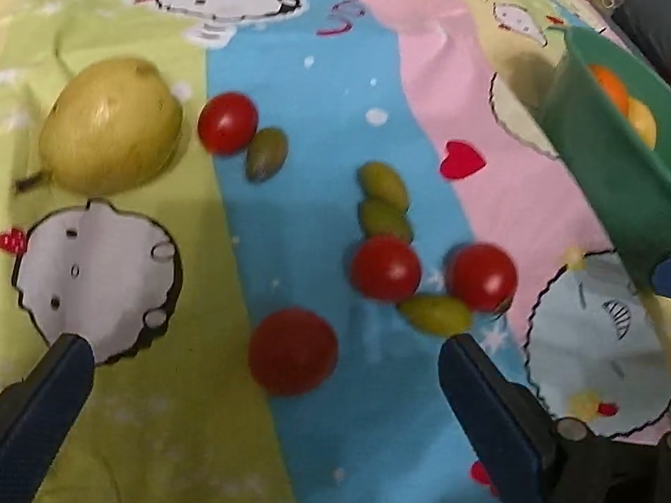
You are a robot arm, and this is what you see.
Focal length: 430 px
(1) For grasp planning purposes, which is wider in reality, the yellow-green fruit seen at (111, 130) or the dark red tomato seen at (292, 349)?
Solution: The yellow-green fruit.
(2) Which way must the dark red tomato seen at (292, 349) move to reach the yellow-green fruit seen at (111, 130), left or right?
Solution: Left.
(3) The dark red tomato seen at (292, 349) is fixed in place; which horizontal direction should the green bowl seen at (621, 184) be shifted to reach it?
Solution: Left.
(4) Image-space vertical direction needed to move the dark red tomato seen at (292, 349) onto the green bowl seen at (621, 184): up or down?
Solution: Up.
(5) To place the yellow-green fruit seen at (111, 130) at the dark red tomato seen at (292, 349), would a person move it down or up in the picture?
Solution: Down.
